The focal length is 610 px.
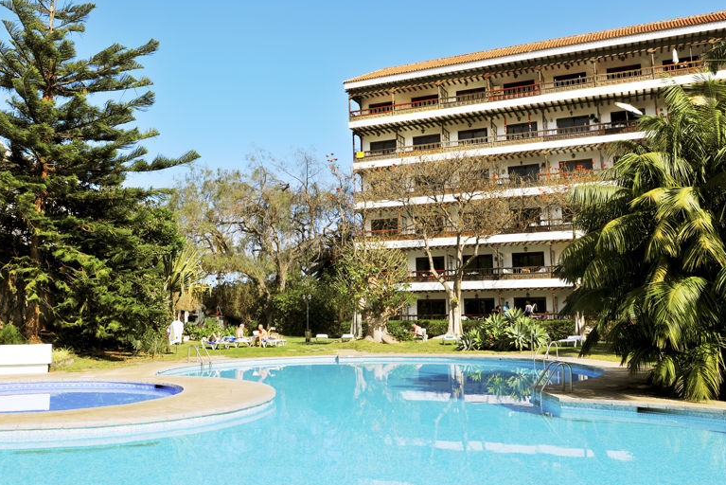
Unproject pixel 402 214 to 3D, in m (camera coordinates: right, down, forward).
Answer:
(2.16, -1.54, 33.63)

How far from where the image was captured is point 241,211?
36.2 metres

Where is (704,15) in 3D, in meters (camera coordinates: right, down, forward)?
(18.57, -12.38, 34.12)

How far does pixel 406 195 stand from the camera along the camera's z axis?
3114 centimetres

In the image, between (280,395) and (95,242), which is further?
(95,242)

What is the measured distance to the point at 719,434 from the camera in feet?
31.3

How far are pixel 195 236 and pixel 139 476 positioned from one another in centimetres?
3169

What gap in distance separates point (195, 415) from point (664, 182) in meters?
8.86

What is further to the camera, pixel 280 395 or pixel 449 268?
pixel 449 268

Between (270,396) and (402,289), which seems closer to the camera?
(270,396)

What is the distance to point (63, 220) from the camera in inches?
673

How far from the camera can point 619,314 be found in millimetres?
10973

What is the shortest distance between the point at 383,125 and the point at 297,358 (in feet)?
67.2

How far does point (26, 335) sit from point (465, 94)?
94.4ft

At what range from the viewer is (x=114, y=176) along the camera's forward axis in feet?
60.6

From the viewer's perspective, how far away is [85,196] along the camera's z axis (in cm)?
1734

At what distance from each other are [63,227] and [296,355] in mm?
8865

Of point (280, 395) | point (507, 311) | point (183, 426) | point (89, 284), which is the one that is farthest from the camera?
point (507, 311)

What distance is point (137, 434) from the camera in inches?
343

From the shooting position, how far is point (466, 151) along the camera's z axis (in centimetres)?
3256

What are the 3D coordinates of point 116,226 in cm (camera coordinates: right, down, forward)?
(-775, -49, 1869)

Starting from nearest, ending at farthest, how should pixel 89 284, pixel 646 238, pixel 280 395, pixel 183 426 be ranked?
pixel 183 426
pixel 646 238
pixel 280 395
pixel 89 284

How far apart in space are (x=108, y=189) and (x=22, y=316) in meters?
5.26
